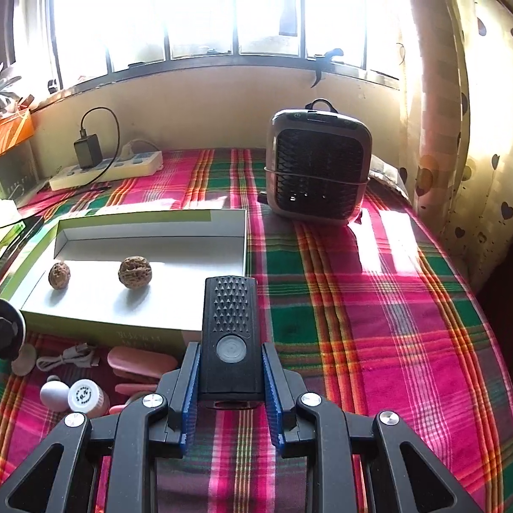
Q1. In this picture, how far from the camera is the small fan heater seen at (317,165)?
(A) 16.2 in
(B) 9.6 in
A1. B

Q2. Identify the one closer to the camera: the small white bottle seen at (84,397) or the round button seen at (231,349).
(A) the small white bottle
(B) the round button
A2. B

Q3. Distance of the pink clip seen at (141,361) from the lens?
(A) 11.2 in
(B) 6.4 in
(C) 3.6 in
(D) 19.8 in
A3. B

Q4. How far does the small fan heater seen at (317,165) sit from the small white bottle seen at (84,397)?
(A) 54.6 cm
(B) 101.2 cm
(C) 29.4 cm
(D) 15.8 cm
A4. C

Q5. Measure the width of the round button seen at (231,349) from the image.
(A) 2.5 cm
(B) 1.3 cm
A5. B

